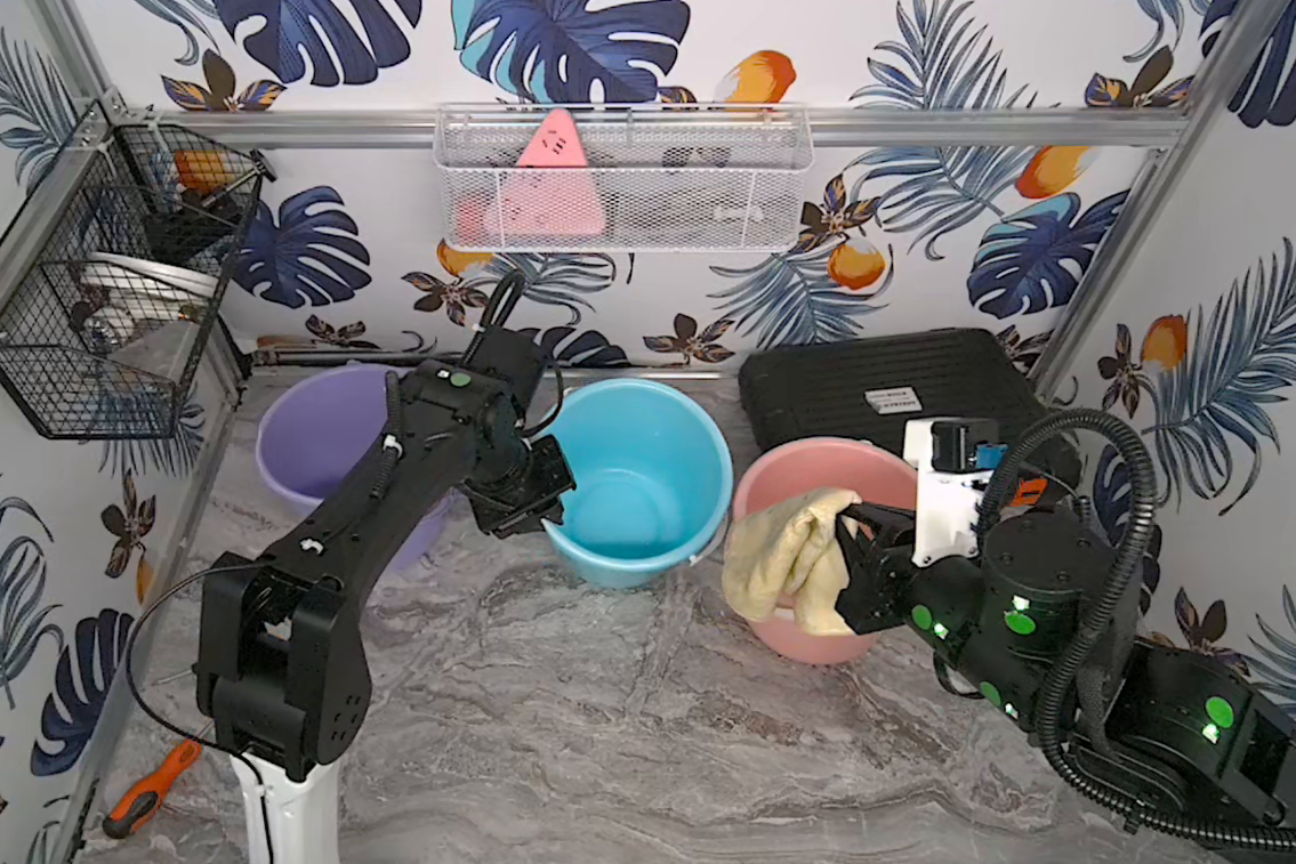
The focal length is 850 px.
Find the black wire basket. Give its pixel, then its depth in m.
(89, 317), 0.855 m
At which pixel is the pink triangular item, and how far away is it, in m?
(548, 200), 0.890 m
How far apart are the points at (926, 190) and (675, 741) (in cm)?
71.7
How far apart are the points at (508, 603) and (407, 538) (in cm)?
41.6
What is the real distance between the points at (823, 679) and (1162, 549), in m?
0.451
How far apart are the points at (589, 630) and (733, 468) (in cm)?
25.9
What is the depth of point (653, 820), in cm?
85.4
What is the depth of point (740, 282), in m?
1.145
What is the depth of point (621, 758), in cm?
89.1
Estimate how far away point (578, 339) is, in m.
1.237
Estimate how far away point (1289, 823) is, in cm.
40.8
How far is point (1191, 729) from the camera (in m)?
0.421
